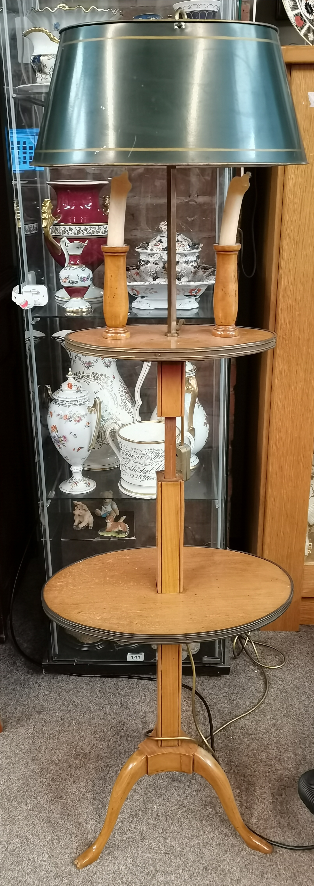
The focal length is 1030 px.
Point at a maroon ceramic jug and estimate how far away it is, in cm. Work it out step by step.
Location: (76, 219)
Opposite edges: (72, 182), (91, 270)
Size in the image = √((91 - 72)² + (270 - 182)²) = 90 px
Physical size ≈ 19.6 cm
Depth = focal length × physical size / size in the image = 1030 × 19.6 / 90 = 224.3 cm
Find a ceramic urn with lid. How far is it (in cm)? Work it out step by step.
Location: (73, 430)
Opposite edges: (69, 369), (80, 494)
Size in the image = √((80 - 69)² + (494 - 369)²) = 125 px
Physical size ≈ 28.3 cm
Depth = focal length × physical size / size in the image = 1030 × 28.3 / 125 = 233.2 cm
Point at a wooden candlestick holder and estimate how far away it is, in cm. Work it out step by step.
Location: (225, 291)
Opposite edges: (225, 337), (227, 246)
Size in the image = √((227 - 225)² + (337 - 246)²) = 91 px
Physical size ≈ 15.3 cm
Depth = focal length × physical size / size in the image = 1030 × 15.3 / 91 = 173.2 cm
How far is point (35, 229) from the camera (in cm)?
221.1
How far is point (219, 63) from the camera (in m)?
1.471
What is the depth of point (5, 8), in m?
2.157
